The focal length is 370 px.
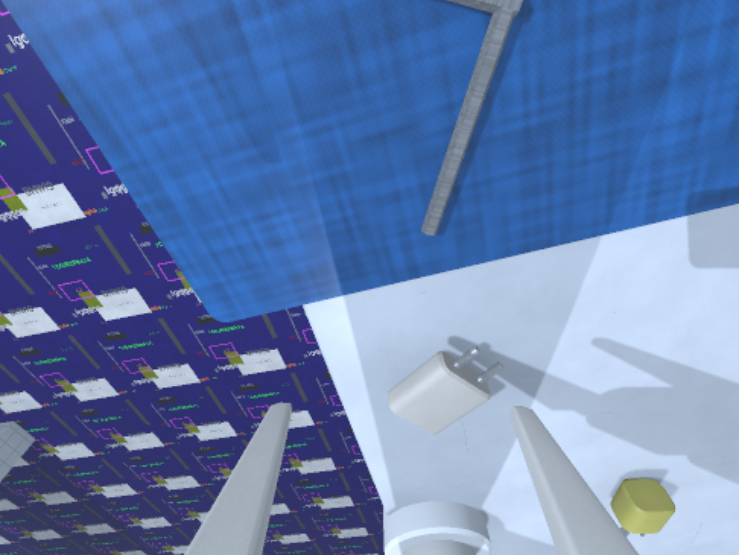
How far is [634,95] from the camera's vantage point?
0.446 feet

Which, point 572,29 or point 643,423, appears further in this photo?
point 643,423

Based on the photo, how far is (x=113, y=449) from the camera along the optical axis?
147.2cm

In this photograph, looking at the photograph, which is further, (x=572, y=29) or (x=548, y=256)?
(x=548, y=256)

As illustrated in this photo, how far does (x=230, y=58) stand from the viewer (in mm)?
129

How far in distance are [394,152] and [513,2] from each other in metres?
0.060

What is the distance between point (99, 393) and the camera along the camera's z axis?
4.221 feet

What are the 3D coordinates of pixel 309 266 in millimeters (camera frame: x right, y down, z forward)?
(-29, -5, 176)

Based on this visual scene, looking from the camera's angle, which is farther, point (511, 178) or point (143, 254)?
point (143, 254)

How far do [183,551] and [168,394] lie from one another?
132.3cm

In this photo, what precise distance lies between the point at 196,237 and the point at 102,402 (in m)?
1.522

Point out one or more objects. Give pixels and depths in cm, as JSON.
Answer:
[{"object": "plug", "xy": [441, 391], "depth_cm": 20.2}, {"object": "hex key", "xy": [479, 82], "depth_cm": 12.8}]

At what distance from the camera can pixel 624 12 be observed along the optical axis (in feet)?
0.402

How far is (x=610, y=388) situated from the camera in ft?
0.743

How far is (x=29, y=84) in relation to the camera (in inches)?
29.95

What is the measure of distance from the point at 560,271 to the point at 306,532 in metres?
2.180

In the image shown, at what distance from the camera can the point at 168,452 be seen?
4.867 ft

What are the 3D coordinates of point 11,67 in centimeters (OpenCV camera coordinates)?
(-73.3, -43.0, 74.4)
